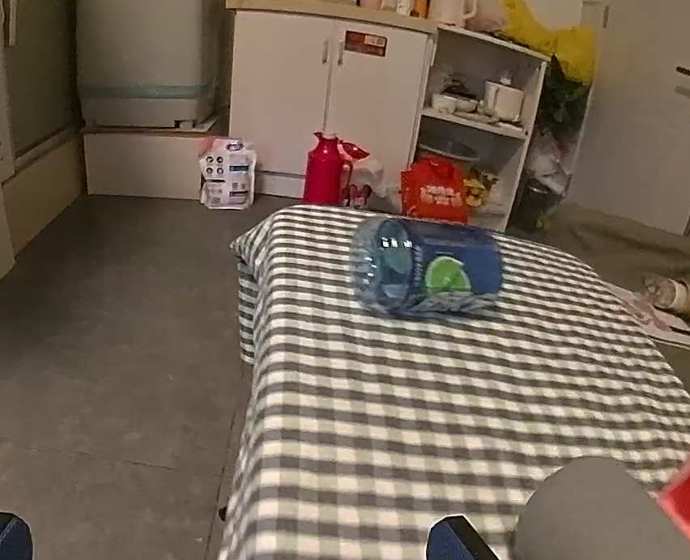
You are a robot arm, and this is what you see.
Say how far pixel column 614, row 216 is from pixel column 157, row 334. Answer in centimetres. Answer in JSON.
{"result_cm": 116.2}

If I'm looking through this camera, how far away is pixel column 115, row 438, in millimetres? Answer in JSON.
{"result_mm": 814}

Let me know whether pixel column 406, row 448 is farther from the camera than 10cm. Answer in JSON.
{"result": true}

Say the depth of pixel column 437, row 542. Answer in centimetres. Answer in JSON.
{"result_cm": 10.4}

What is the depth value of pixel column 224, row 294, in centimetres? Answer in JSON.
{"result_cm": 129.9}

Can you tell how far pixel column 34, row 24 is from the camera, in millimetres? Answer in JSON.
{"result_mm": 1255}

